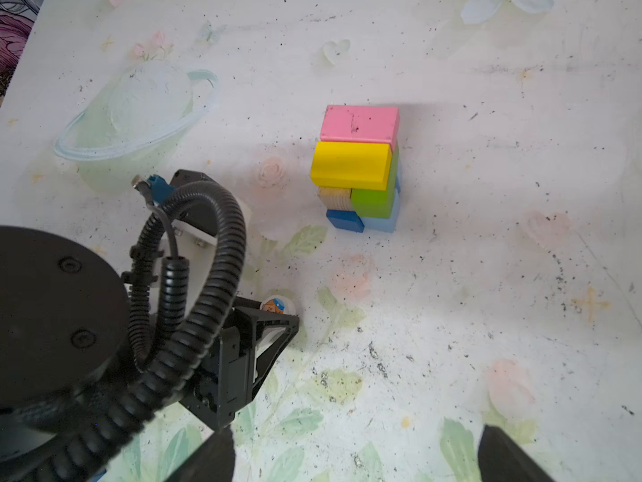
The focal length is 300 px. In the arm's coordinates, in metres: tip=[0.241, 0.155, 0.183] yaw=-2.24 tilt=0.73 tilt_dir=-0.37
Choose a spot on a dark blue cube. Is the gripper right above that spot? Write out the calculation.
Dark blue cube: at (344, 220)
Spot straight below the gripper: (406, 381)
Error right in the picture ≈ -0.048 m
Error up in the picture ≈ 0.134 m
Picture right, in the arm's axes = (cos(yaw), sin(yaw)) = (cos(-2.24), sin(-2.24)) = (-0.620, -0.784)
Picture up, in the arm's axes = (-sin(yaw), cos(yaw)) = (0.784, -0.620)
Move = error right · picture right + error up · picture up = -0.048 · (-0.620, -0.784) + 0.134 · (0.784, -0.620) = (0.135, -0.045) m
Goal = tip + move = (0.241, 0.155) + (0.135, -0.045) = (0.376, 0.110) m
Length of the move = √(0.135² + (-0.045)²) = 0.142 m
Lined up (within 0.02 m)? 0.142 ≥ 0.02, so no
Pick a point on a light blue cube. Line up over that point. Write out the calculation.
Light blue cube: at (382, 223)
Spot straight below the gripper: (406, 381)
Error right in the picture ≈ -0.015 m
Error up in the picture ≈ 0.131 m
Picture right, in the arm's axes = (cos(yaw), sin(yaw)) = (cos(-2.24), sin(-2.24)) = (-0.620, -0.784)
Picture up, in the arm's axes = (-sin(yaw), cos(yaw)) = (0.784, -0.620)
Move = error right · picture right + error up · picture up = -0.015 · (-0.620, -0.784) + 0.131 · (0.784, -0.620) = (0.112, -0.069) m
Goal = tip + move = (0.241, 0.155) + (0.112, -0.069) = (0.353, 0.086) m
Length of the move = √(0.112² + (-0.069)²) = 0.132 m
Lined up to begin with (within 0.02 m)? 0.132 ≥ 0.02, so no
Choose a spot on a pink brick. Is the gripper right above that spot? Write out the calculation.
Pink brick: at (359, 123)
Spot straight below the gripper: (406, 381)
Error right in the picture ≈ -0.021 m
Error up in the picture ≈ 0.188 m
Picture right, in the arm's axes = (cos(yaw), sin(yaw)) = (cos(-2.24), sin(-2.24)) = (-0.620, -0.784)
Picture up, in the arm's axes = (-sin(yaw), cos(yaw)) = (0.784, -0.620)
Move = error right · picture right + error up · picture up = -0.021 · (-0.620, -0.784) + 0.188 · (0.784, -0.620) = (0.160, -0.100) m
Goal = tip + move = (0.241, 0.155) + (0.160, -0.100) = (0.401, 0.055) m
Length of the move = √(0.160² + (-0.100)²) = 0.189 m
Lined up (within 0.02 m)? 0.189 ≥ 0.02, so no
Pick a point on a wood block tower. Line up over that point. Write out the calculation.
Wood block tower: at (356, 168)
Spot straight below the gripper: (406, 381)
Error right in the picture ≈ -0.024 m
Error up in the picture ≈ 0.152 m
Picture right, in the arm's axes = (cos(yaw), sin(yaw)) = (cos(-2.24), sin(-2.24)) = (-0.620, -0.784)
Picture up, in the arm's axes = (-sin(yaw), cos(yaw)) = (0.784, -0.620)
Move = error right · picture right + error up · picture up = -0.024 · (-0.620, -0.784) + 0.152 · (0.784, -0.620) = (0.134, -0.075) m
Goal = tip + move = (0.241, 0.155) + (0.134, -0.075) = (0.375, 0.080) m
Length of the move = √(0.134² + (-0.075)²) = 0.154 m
Lined up to begin with (within 0.02 m)? 0.154 ≥ 0.02, so no
